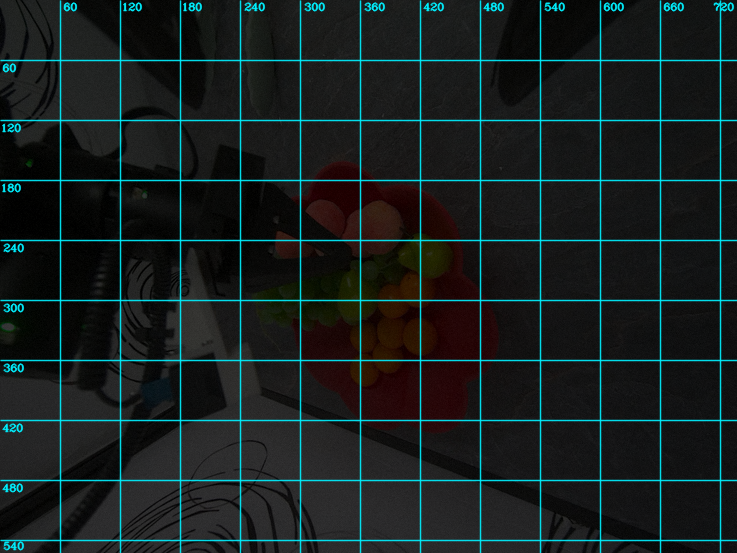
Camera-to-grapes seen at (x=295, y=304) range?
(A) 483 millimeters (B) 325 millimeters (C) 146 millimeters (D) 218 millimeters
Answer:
B
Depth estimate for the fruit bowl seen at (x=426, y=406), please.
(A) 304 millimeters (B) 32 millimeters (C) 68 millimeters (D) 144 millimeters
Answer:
A
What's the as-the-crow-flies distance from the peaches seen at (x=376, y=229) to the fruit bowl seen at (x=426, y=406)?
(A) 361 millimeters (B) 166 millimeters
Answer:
B
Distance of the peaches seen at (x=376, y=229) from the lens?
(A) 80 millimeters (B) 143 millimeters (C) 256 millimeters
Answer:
C
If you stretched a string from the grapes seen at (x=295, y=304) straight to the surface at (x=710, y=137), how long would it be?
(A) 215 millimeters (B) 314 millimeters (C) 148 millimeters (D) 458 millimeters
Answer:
B
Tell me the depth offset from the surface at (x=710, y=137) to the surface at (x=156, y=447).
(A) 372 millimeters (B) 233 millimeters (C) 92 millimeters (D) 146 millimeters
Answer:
A
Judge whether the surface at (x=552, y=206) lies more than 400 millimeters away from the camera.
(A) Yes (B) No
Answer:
B
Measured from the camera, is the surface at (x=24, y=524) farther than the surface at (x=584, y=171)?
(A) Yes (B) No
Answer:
A
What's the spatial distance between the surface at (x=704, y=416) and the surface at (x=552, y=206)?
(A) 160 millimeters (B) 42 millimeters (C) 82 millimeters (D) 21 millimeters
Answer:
A
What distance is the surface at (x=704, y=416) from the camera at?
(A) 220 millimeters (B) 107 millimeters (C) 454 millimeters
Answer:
A
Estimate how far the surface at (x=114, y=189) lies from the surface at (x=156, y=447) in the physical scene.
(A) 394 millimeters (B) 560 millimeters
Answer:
B
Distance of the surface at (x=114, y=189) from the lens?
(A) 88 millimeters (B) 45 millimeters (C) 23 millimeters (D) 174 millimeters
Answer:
D
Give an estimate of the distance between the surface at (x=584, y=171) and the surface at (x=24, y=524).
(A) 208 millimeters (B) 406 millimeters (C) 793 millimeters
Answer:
C
